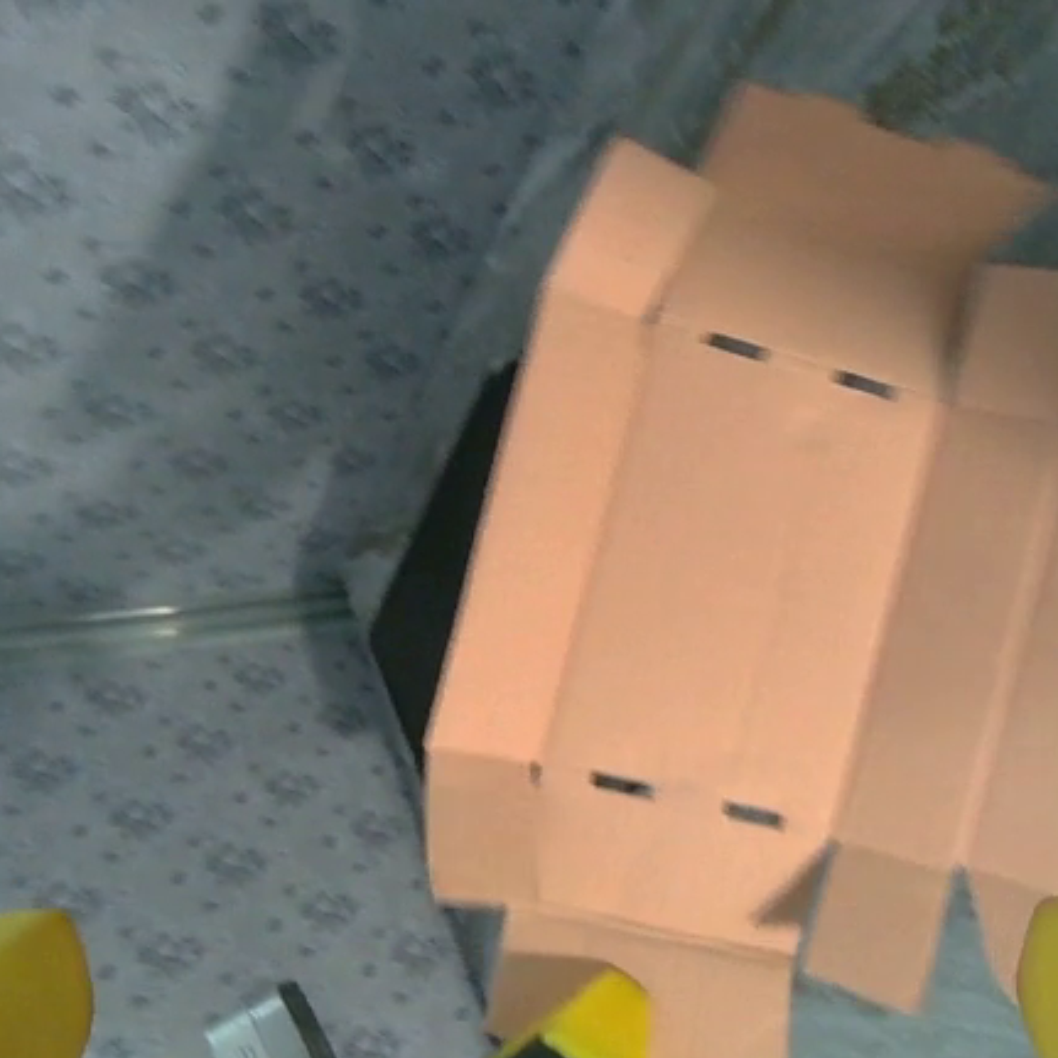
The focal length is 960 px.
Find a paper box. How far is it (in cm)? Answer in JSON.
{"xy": [813, 590], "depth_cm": 31.0}
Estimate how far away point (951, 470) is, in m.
0.309
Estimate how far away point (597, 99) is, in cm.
56.4
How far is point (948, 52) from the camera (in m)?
0.380
